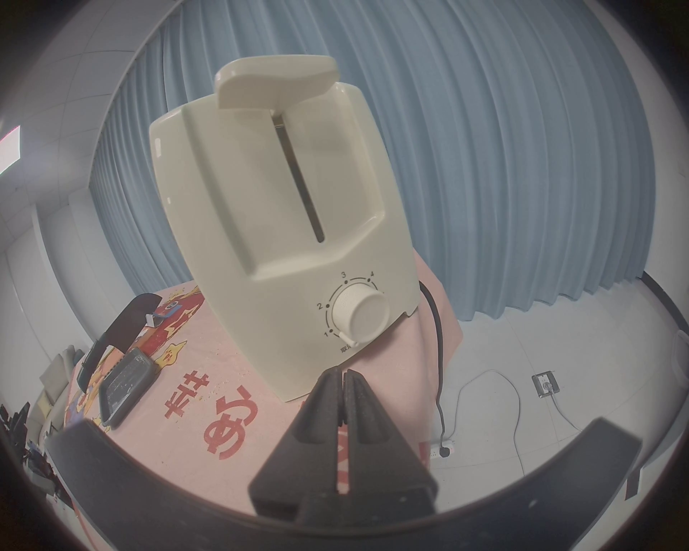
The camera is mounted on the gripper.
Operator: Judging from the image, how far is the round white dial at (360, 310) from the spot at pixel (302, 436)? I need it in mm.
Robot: 57 mm.
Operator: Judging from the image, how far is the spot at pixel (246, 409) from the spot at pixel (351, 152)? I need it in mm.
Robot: 168 mm.
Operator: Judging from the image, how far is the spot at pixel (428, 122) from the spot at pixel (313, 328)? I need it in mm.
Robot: 852 mm.
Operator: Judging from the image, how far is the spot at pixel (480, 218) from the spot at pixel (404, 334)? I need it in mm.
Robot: 859 mm.
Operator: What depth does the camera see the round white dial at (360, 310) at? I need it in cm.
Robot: 8.7 cm.
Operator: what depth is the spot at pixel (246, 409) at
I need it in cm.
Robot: 9.8 cm.
